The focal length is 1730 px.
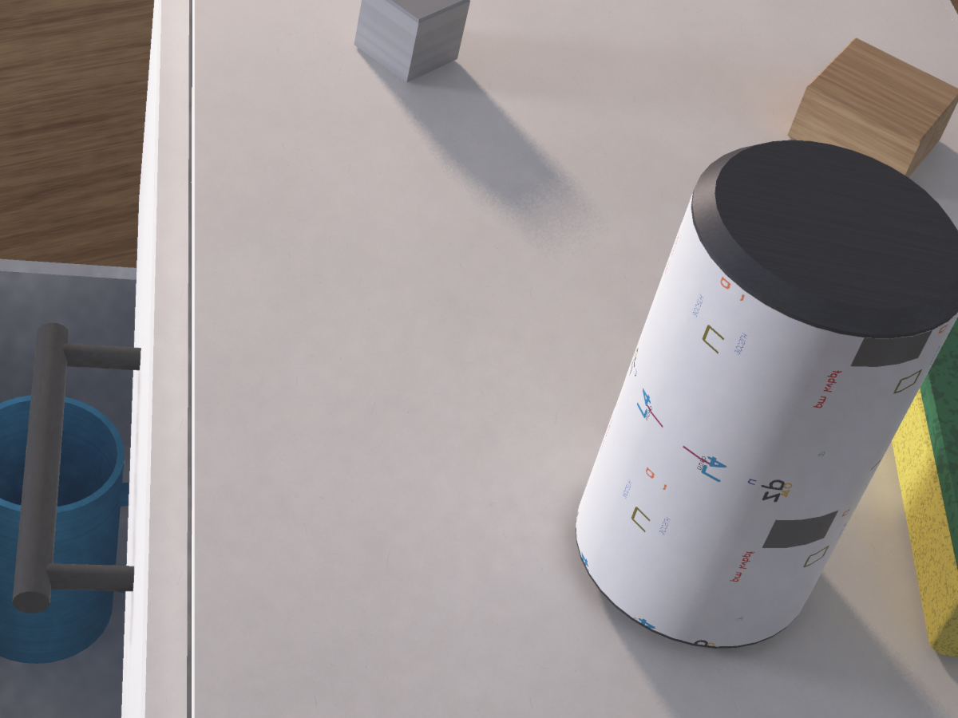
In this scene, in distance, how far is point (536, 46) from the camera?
2.092 feet

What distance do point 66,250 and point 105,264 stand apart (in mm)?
39

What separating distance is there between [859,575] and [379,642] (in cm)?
14.0

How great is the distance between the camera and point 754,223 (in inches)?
15.06

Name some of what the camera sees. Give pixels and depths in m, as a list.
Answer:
- block (876, 108): 0.610 m

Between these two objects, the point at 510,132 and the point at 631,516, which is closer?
the point at 631,516

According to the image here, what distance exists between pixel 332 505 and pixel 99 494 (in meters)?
0.272

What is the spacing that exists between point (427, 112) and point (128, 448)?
0.337 meters

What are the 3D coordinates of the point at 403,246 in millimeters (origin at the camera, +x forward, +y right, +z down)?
(542, -24, -35)

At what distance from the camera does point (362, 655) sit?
429 mm

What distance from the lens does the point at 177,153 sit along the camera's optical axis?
0.570 metres

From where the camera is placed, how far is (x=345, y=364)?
1.641ft

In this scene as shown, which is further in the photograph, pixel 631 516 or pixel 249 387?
pixel 249 387

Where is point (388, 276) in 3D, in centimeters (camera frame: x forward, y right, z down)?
(53.1, -2.8, -2.5)

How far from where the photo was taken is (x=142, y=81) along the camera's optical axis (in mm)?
1202

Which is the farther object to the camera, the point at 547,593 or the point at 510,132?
the point at 510,132

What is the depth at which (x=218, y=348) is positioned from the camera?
0.495m

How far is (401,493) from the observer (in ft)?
1.540
